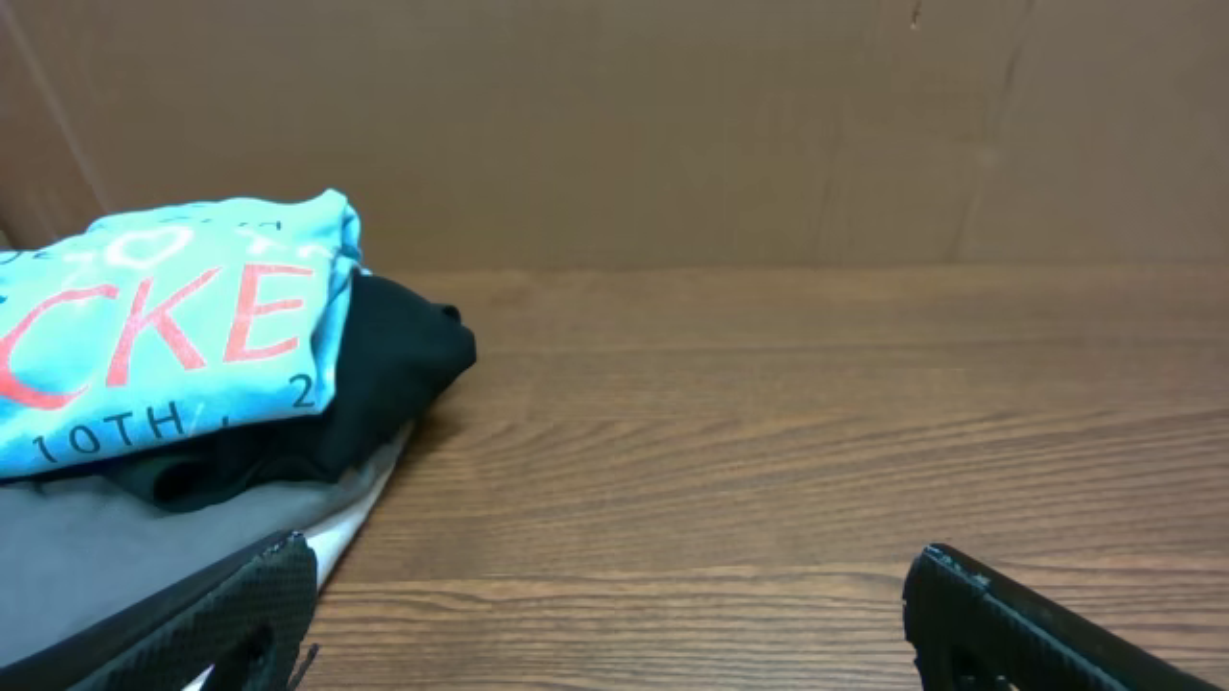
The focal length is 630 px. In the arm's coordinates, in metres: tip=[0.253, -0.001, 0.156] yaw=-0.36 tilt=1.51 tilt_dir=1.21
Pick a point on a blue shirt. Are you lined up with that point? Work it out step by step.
Blue shirt: at (162, 348)
Spot straight below the gripper: below the picture
Gap right in the picture ≈ -0.189 m
Gap up in the picture ≈ 0.159 m
Picture right, in the arm's axes = (cos(yaw), sin(yaw)) = (cos(-0.36), sin(-0.36)) = (0.936, -0.352)
Picture up, in the arm's axes = (-sin(yaw), cos(yaw)) = (0.352, 0.936)
Move = gap right × picture right + gap up × picture up = -0.189 × (0.936, -0.352) + 0.159 × (0.352, 0.936) = (-0.121, 0.215) m
Goal = tip + move = (0.253, -0.001) + (-0.121, 0.215) = (0.132, 0.214) m
Distance to move = √((-0.121)² + 0.215²) = 0.247 m
Lined up (within 0.02 m)? 0.247 ≥ 0.02, so no
